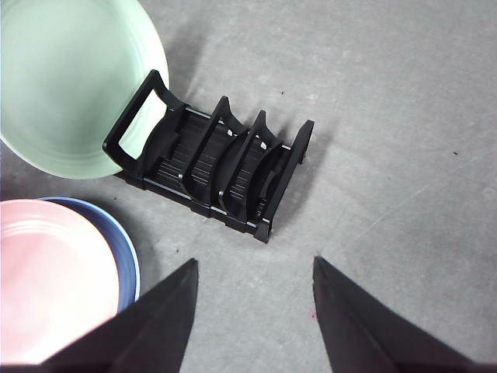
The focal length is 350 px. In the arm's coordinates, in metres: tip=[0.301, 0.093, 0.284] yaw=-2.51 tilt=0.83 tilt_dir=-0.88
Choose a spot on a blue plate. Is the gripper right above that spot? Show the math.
Blue plate: pixel (111, 229)
Spot straight below the gripper: (266, 328)
Error right in the image ~ -0.164 m
Error up in the image ~ 0.094 m
Image right, in the arm's axes = (cos(yaw), sin(yaw)) = (cos(-2.51), sin(-2.51)) = (-0.807, -0.590)
Image up, in the arm's axes = (-sin(yaw), cos(yaw)) = (0.590, -0.807)
Move = error right * image right + error up * image up = -0.164 * (-0.807, -0.590) + 0.094 * (0.590, -0.807) = (0.188, 0.021) m
Goal = tip + move = (0.301, 0.093) + (0.188, 0.021) = (0.489, 0.114) m
Length of the move = sqrt(0.188**2 + 0.021**2) = 0.189 m
Lined up (within 0.02 m)? 0.189 >= 0.02, so no
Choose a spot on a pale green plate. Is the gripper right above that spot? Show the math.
Pale green plate: pixel (78, 57)
Spot straight below the gripper: (266, 328)
Error right in the image ~ -0.183 m
Error up in the image ~ 0.236 m
Image right, in the arm's axes = (cos(yaw), sin(yaw)) = (cos(-2.51), sin(-2.51)) = (-0.807, -0.590)
Image up, in the arm's axes = (-sin(yaw), cos(yaw)) = (0.590, -0.807)
Move = error right * image right + error up * image up = -0.183 * (-0.807, -0.590) + 0.236 * (0.590, -0.807) = (0.287, -0.082) m
Goal = tip + move = (0.301, 0.093) + (0.287, -0.082) = (0.588, 0.011) m
Length of the move = sqrt(0.287**2 + (-0.082)**2) = 0.298 m
Lined up (within 0.02 m)? 0.298 >= 0.02, so no
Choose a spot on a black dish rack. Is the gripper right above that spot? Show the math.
Black dish rack: pixel (221, 167)
Spot straight below the gripper: (266, 328)
Error right in the image ~ -0.046 m
Error up in the image ~ 0.155 m
Image right, in the arm's axes = (cos(yaw), sin(yaw)) = (cos(-2.51), sin(-2.51)) = (-0.807, -0.590)
Image up, in the arm's axes = (-sin(yaw), cos(yaw)) = (0.590, -0.807)
Move = error right * image right + error up * image up = -0.046 * (-0.807, -0.590) + 0.155 * (0.590, -0.807) = (0.129, -0.098) m
Goal = tip + move = (0.301, 0.093) + (0.129, -0.098) = (0.430, -0.005) m
Length of the move = sqrt(0.129**2 + (-0.098)**2) = 0.162 m
Lined up (within 0.02 m)? 0.162 >= 0.02, so no
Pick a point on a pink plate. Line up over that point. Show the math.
Pink plate: pixel (59, 272)
Spot straight below the gripper: (266, 328)
Error right in the image ~ -0.218 m
Error up in the image ~ 0.053 m
Image right, in the arm's axes = (cos(yaw), sin(yaw)) = (cos(-2.51), sin(-2.51)) = (-0.807, -0.590)
Image up, in the arm's axes = (-sin(yaw), cos(yaw)) = (0.590, -0.807)
Move = error right * image right + error up * image up = -0.218 * (-0.807, -0.590) + 0.053 * (0.590, -0.807) = (0.207, 0.086) m
Goal = tip + move = (0.301, 0.093) + (0.207, 0.086) = (0.508, 0.179) m
Length of the move = sqrt(0.207**2 + 0.086**2) = 0.224 m
Lined up before moving (within 0.02 m)? 0.224 >= 0.02, so no
